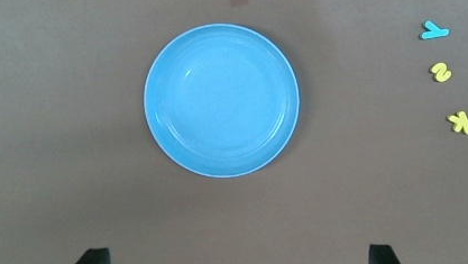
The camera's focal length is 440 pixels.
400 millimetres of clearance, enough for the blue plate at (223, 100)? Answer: yes
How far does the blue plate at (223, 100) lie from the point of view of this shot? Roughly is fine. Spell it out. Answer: five hundred seventy-four millimetres
